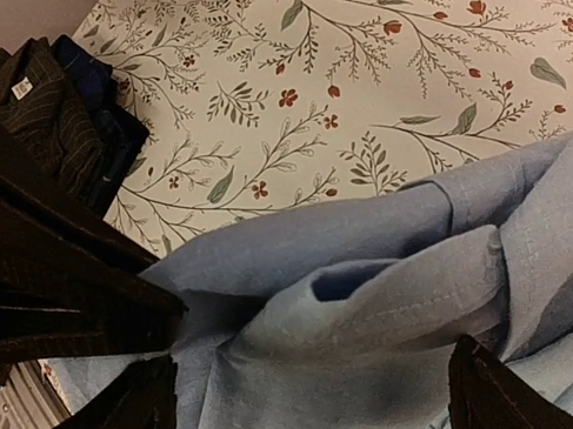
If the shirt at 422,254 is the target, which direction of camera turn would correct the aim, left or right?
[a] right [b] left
a
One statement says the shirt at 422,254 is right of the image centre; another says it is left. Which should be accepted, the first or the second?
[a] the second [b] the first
b
